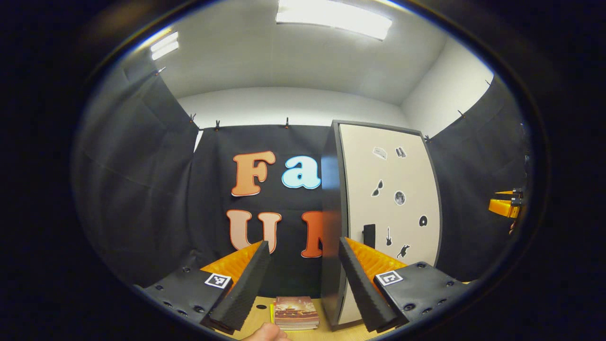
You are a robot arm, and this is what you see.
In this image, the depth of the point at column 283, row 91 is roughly 188.5 cm.
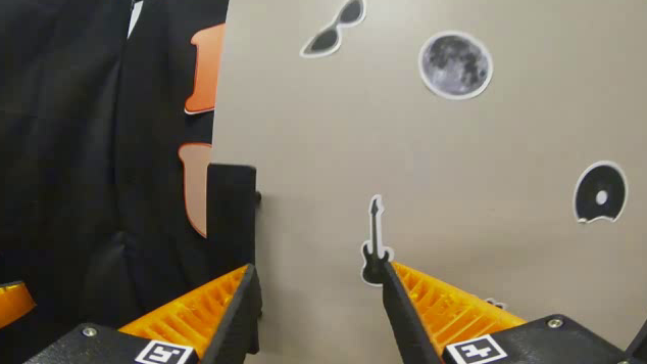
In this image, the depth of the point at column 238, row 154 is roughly 17.9 cm.
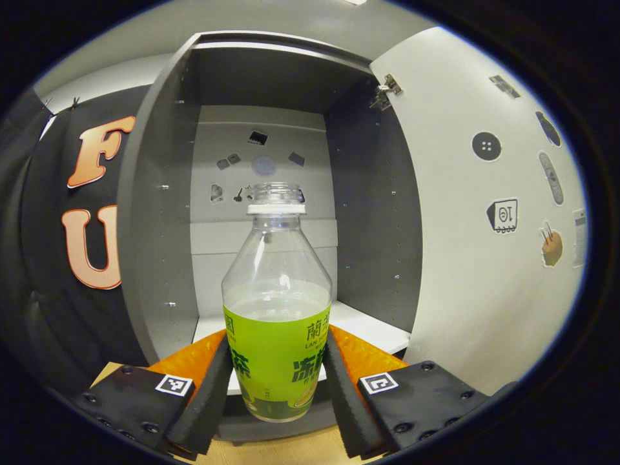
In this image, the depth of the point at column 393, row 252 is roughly 34.9 cm.
